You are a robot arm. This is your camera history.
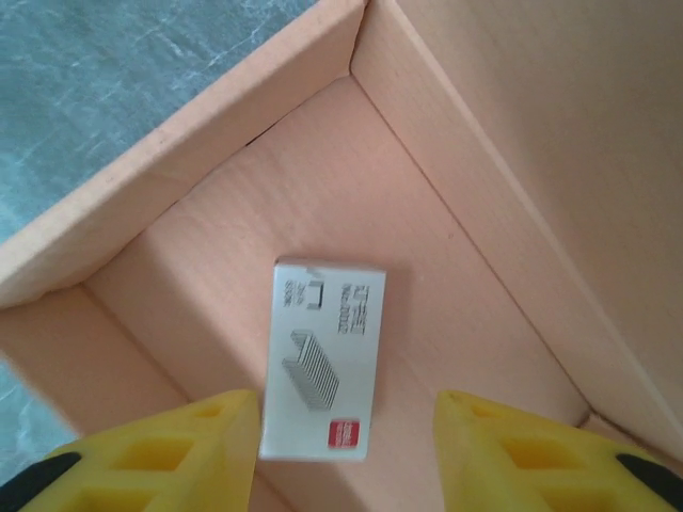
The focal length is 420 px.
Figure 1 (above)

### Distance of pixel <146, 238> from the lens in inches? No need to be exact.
That's 5in.

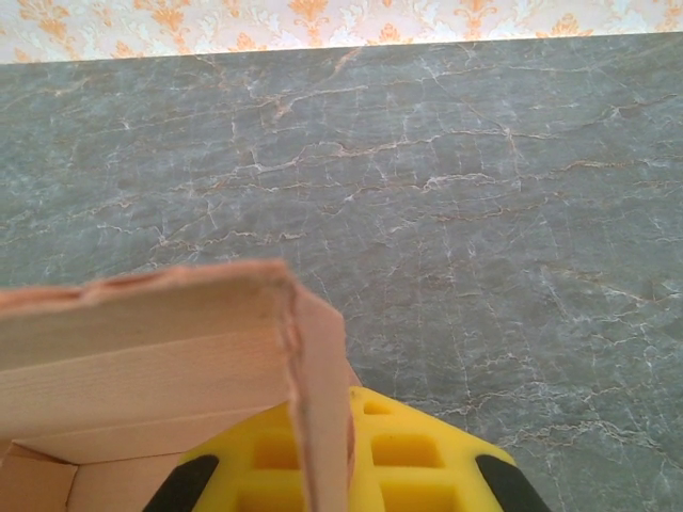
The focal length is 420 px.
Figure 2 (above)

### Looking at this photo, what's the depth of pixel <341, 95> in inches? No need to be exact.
That's 13in.

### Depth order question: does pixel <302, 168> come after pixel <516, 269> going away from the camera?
yes

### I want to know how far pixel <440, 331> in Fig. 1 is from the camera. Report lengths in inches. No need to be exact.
It's 5in away.

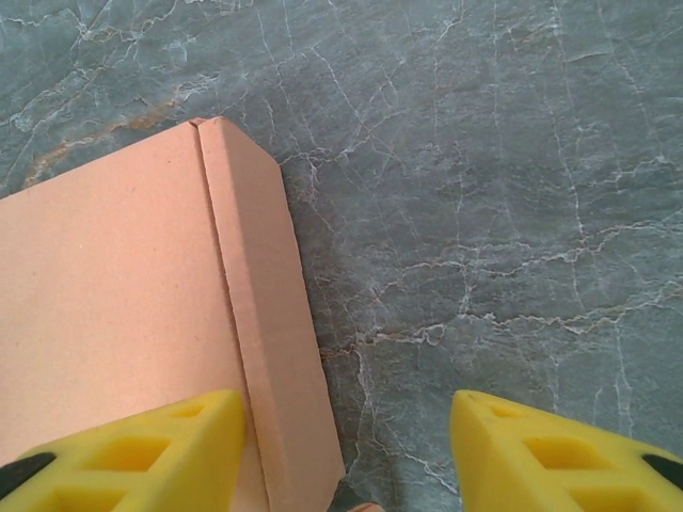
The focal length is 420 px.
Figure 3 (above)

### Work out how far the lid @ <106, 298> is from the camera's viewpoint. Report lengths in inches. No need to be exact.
The lid @ <106, 298> sits about 4in away.

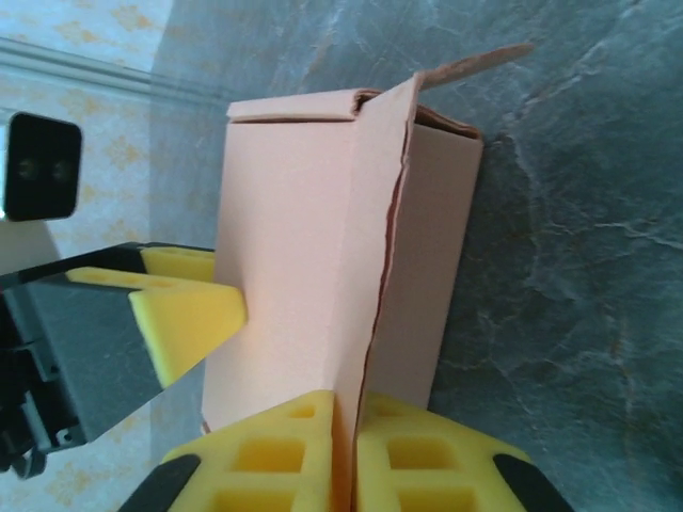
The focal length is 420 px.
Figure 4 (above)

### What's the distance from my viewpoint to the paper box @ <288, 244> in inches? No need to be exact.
Estimated at 5in.

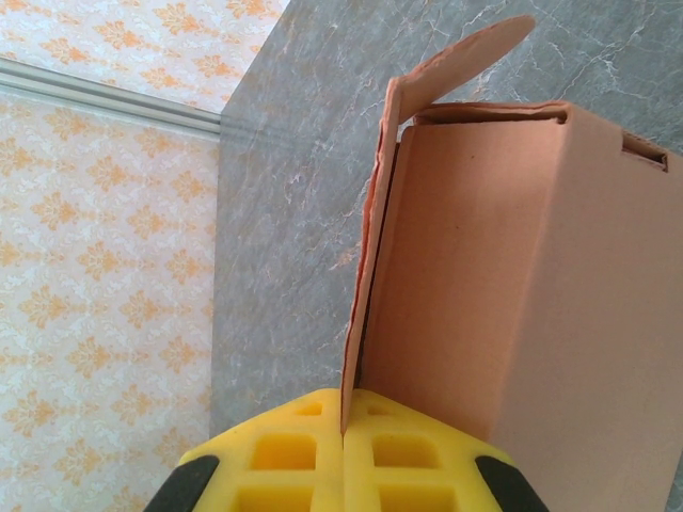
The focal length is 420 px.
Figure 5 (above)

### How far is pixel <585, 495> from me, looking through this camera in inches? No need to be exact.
The camera is 4in from pixel <585, 495>.

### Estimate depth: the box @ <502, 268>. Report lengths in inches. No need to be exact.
Somewhere near 3in.

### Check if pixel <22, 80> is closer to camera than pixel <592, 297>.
no

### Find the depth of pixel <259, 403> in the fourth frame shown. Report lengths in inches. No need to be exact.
The camera is 6in from pixel <259, 403> in the fourth frame shown.

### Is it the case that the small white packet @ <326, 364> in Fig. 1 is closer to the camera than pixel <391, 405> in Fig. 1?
yes

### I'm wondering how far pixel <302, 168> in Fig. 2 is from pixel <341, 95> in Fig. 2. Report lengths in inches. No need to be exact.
My estimate is 3in.

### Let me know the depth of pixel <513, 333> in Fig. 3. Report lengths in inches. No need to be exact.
I'd say 5in.

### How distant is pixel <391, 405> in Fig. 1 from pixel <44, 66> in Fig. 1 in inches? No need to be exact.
~6in

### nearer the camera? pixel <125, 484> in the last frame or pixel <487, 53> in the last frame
I'd say pixel <487, 53> in the last frame.

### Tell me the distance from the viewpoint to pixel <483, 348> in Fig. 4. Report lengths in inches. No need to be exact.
4in, roughly.

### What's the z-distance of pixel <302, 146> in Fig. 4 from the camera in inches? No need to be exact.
Estimated at 5in.

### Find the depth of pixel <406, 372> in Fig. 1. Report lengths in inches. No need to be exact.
Maybe 5in.

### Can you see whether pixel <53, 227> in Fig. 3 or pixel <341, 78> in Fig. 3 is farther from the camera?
The more distant is pixel <341, 78> in Fig. 3.

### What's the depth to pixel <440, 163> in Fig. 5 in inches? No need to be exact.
3in.

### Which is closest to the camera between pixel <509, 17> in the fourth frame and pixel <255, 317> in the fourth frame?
Pixel <509, 17> in the fourth frame is in front.

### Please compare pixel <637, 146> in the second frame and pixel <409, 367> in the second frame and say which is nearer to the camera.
Going with pixel <409, 367> in the second frame.

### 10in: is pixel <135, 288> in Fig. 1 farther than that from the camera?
no

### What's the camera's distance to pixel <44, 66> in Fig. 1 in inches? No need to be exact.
It's about 4in away.

